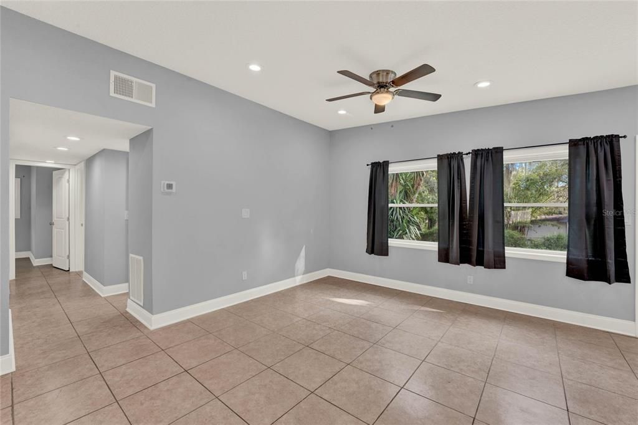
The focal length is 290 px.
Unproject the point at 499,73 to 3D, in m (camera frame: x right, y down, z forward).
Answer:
(1.99, -1.53, 3.19)

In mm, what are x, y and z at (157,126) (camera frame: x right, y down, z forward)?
(-1810, -963, 3258)

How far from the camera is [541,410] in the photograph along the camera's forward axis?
205 centimetres

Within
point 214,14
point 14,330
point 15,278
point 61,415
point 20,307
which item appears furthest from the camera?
point 15,278

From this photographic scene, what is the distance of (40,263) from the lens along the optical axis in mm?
6680

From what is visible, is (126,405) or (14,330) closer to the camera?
(126,405)

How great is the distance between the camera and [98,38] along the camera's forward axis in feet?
8.87

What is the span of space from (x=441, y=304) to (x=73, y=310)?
5.04 metres

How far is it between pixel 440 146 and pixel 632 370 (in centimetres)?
330

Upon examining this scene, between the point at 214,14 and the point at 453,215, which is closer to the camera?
the point at 214,14

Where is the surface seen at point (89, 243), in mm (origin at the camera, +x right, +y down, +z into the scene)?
(-4009, 549, 5062)

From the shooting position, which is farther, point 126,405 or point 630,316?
point 630,316

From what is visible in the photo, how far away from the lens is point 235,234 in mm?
4125

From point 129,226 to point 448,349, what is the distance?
4.06m

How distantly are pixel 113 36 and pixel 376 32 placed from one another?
7.83 ft

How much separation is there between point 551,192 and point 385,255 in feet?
8.25

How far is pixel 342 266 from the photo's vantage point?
5750mm

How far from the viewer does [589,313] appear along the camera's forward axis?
3566mm

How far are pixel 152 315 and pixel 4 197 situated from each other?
172 centimetres

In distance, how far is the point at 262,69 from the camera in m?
3.24

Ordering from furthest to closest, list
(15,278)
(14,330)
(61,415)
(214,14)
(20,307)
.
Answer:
1. (15,278)
2. (20,307)
3. (14,330)
4. (214,14)
5. (61,415)

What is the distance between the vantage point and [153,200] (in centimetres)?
329

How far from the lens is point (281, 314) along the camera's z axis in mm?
3781
